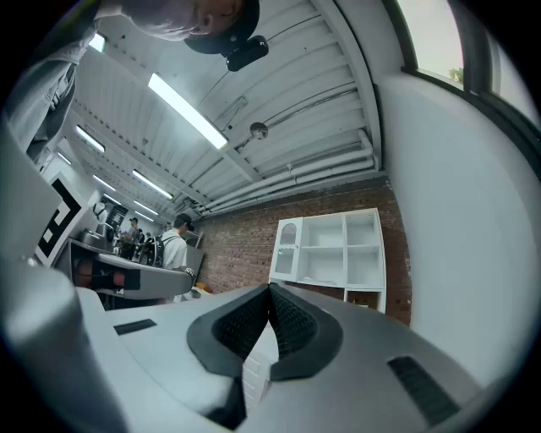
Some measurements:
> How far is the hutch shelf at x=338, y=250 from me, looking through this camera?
1065mm
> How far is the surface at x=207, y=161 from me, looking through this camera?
2169mm
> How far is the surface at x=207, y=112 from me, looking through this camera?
1321mm
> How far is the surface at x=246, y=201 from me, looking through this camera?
2432mm
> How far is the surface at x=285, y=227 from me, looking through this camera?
1413mm
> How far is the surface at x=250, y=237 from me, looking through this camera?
2143mm
